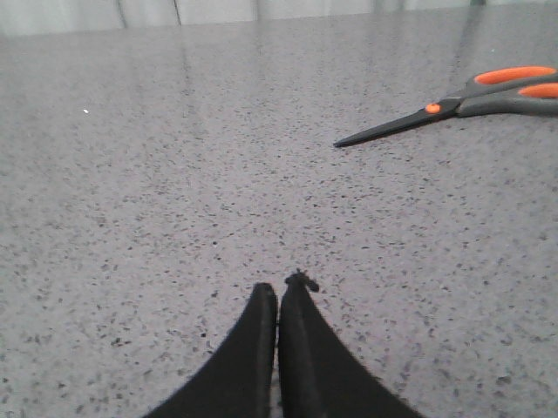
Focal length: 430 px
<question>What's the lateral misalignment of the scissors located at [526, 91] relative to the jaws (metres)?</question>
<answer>right by 0.177</answer>
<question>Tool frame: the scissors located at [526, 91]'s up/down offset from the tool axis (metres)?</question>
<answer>up by 0.031</answer>
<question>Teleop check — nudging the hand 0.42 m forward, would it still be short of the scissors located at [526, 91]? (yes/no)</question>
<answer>No.</answer>
